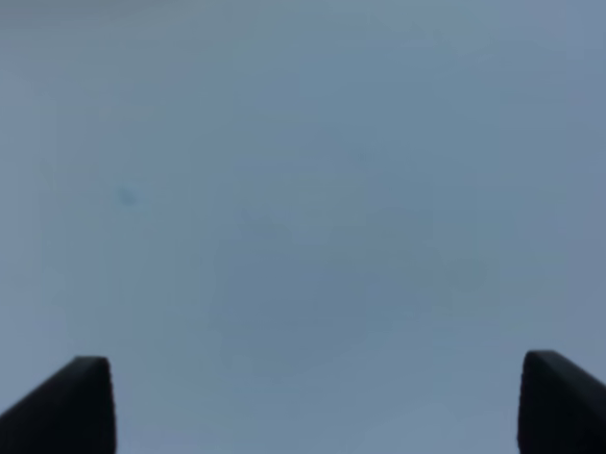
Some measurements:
| the point at <513, 256> depth value | 375 millimeters. |
| distance camera to the point at <22, 104> | 343 millimeters. |
| d(the point at <299, 11>, the point at <513, 256>) | 190 millimeters. |
| depth to the point at <194, 423> | 348 millimeters. |
| the point at <101, 195> depth estimate | 347 millimeters. |
| the point at <299, 11> range from camera | 365 millimeters. |
